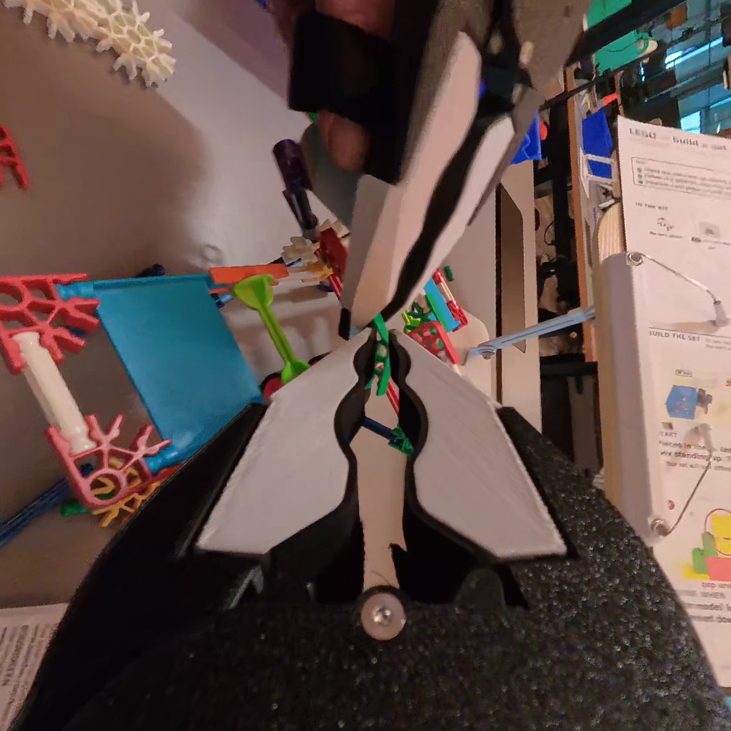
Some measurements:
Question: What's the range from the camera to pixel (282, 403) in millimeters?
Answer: 97

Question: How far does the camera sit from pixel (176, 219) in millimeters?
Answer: 208

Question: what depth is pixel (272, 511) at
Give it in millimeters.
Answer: 70

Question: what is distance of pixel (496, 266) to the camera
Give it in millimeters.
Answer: 553

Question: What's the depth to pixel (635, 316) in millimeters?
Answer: 259

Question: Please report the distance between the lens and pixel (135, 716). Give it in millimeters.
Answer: 43

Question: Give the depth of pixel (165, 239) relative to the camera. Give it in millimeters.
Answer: 203

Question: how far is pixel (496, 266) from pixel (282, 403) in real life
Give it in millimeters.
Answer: 528

